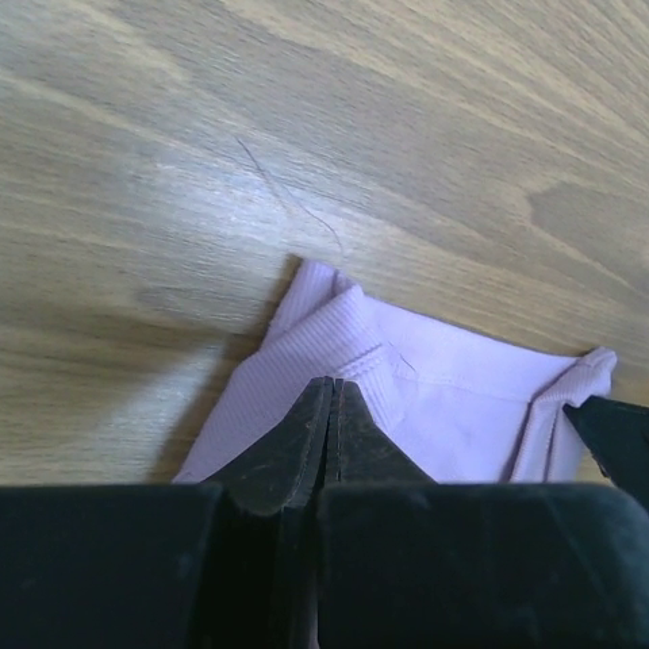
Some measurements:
sideways move to the pink cloth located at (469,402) (centimetres; count left as positive) = -5.5
gripper approach offset of the pink cloth (centimetres) = 3.9
